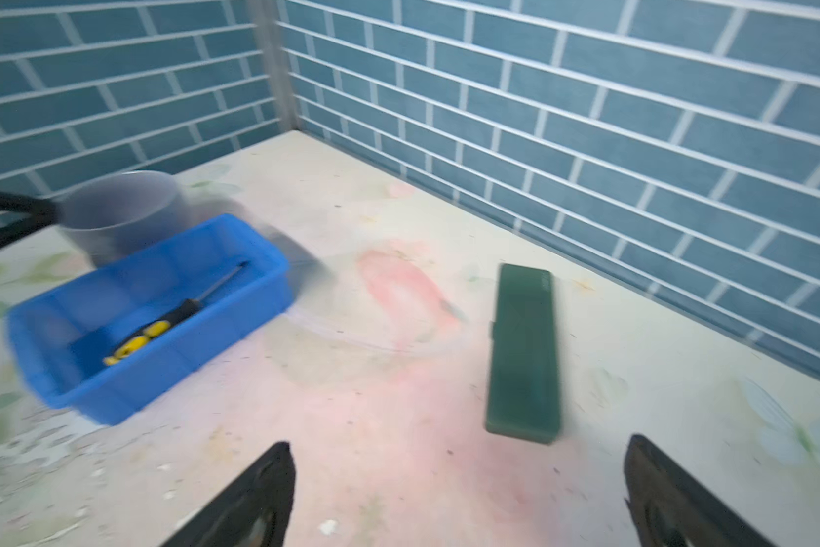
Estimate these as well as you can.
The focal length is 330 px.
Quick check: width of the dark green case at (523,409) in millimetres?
69 millimeters

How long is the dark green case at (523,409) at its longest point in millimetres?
200 millimeters

